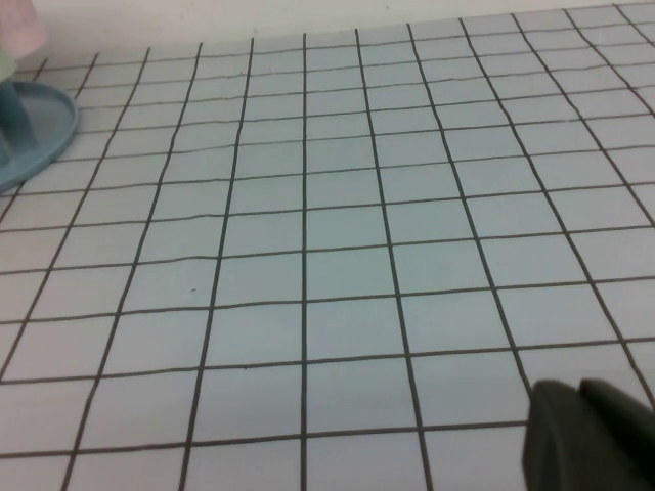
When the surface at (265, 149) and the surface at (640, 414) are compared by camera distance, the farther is the surface at (265, 149).
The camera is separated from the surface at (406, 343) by 29.0 centimeters.
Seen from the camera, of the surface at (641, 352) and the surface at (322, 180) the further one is the surface at (322, 180).
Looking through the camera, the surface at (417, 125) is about 43.6 centimeters away.
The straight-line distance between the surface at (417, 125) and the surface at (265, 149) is 10.8 centimeters.
